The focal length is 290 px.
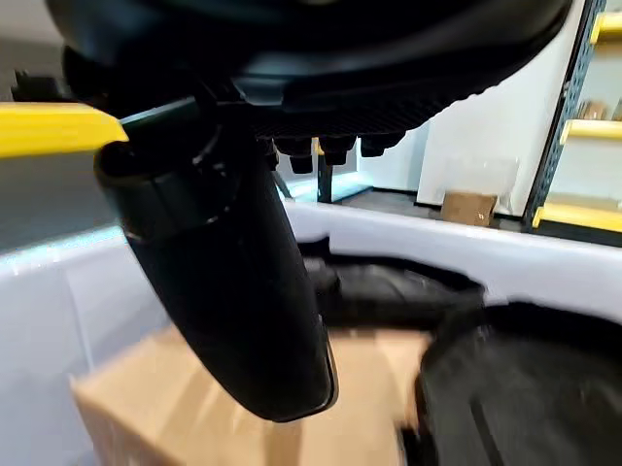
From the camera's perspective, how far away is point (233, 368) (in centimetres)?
7.2

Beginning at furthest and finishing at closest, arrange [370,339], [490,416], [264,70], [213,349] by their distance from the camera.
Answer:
[370,339] > [490,416] > [213,349] > [264,70]

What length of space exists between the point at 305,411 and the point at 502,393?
156mm

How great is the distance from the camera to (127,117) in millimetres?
52

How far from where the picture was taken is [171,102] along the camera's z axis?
0.167 feet

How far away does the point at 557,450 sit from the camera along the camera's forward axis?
141 millimetres

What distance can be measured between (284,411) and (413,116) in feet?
0.269

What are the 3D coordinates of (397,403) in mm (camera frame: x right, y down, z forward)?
(53, 100, 178)

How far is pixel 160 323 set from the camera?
0.930ft

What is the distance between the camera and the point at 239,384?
0.075 metres

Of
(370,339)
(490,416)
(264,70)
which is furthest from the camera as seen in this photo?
(370,339)

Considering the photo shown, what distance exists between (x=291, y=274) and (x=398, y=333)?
19.7cm

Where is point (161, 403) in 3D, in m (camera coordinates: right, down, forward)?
(-0.095, 0.105, 0.188)

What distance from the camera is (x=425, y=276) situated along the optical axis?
0.945 feet

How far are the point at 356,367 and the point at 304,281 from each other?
16.0cm

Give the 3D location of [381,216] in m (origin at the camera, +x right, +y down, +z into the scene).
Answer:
(0.079, -0.026, 0.320)

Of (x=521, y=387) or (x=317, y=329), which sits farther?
(x=521, y=387)

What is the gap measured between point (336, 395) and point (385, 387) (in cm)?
11.3

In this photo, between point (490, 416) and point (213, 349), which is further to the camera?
point (490, 416)

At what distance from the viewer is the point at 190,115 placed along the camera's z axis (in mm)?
52

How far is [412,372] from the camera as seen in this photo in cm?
20.0

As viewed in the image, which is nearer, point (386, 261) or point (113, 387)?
point (113, 387)

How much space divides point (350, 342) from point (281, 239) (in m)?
0.189
